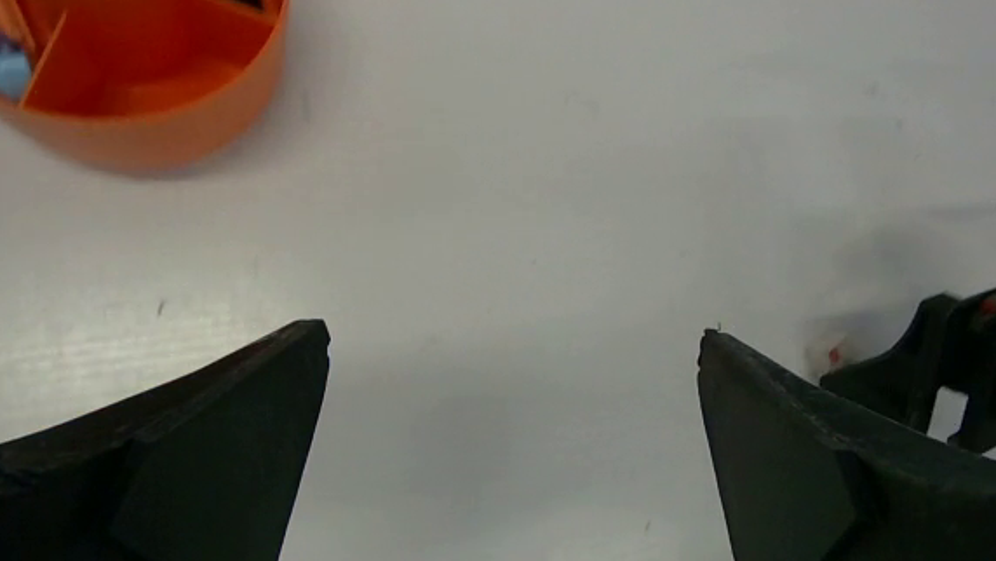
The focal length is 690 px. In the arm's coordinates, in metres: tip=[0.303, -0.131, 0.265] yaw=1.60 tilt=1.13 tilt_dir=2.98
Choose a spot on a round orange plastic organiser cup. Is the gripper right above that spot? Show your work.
Round orange plastic organiser cup: pixel (155, 70)
Going straight down, the gripper lands at: (358, 380)
Error right in the picture ≈ -0.110 m
Error up in the picture ≈ 0.142 m
Picture right, in the arm's axes = (cos(yaw), sin(yaw)) = (cos(1.60), sin(1.60)) = (-0.029, 1.000)
Picture up, in the arm's axes = (-sin(yaw), cos(yaw)) = (-1.000, -0.029)
Move = error right * picture right + error up * picture up = -0.110 * (-0.029, 1.000) + 0.142 * (-1.000, -0.029) = (-0.139, -0.114) m
New position = tip + move = (0.303, -0.131) + (-0.139, -0.114) = (0.164, -0.245) m
Distance to move = sqrt((-0.139)^2 + (-0.114)^2) = 0.180 m
Lined up (within 0.02 m)? 0.180 >= 0.02, so no
